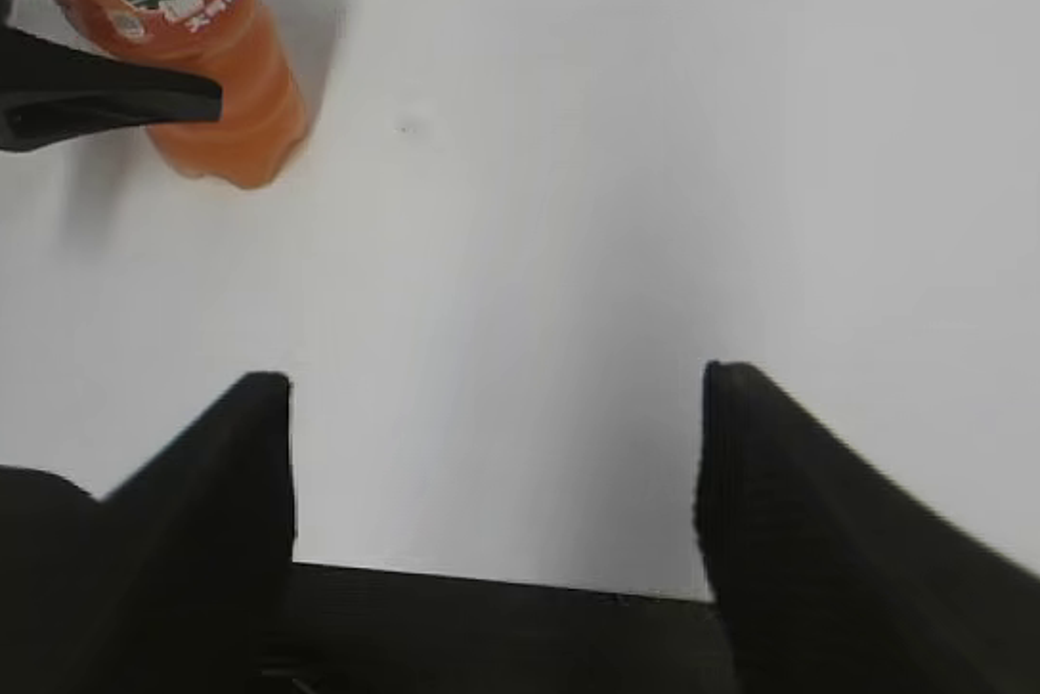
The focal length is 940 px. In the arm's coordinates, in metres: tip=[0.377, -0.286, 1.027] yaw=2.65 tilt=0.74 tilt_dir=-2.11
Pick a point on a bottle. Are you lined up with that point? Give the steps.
Bottle: pixel (182, 12)
Where the gripper would land if it went straight down: (462, 512)
Error right in the picture ≈ -0.092 m
Error up in the picture ≈ 0.150 m
Picture right, in the arm's axes = (cos(yaw), sin(yaw)) = (cos(2.65), sin(2.65)) = (-0.882, 0.472)
Picture up, in the arm's axes = (-sin(yaw), cos(yaw)) = (-0.472, -0.882)
Move = error right × picture right + error up × picture up = -0.092 × (-0.882, 0.472) + 0.150 × (-0.472, -0.882) = (0.010, -0.176) m
New position = tip + move = (0.377, -0.286) + (0.010, -0.176) = (0.387, -0.462) m
Length of the move = √(0.010² + (-0.176)²) = 0.176 m
Lined up (within 0.02 m)? 0.176 ≥ 0.02, so no
